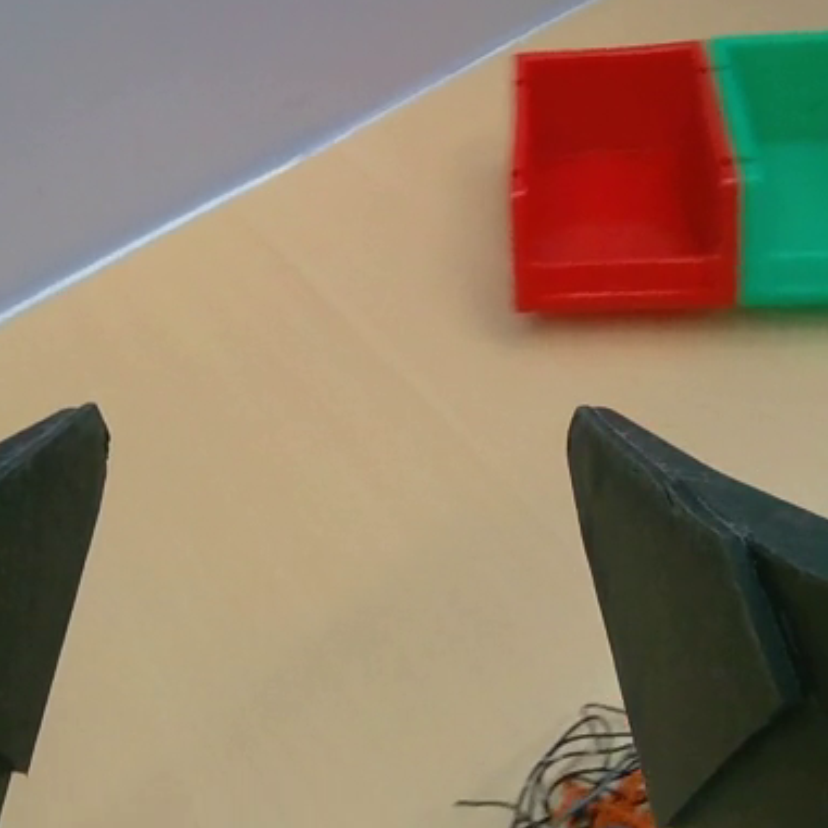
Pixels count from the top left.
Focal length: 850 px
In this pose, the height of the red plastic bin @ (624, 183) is 3.0 inches.
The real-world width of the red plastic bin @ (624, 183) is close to 4.6 inches.
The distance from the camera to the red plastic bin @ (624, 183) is 22.1 inches.
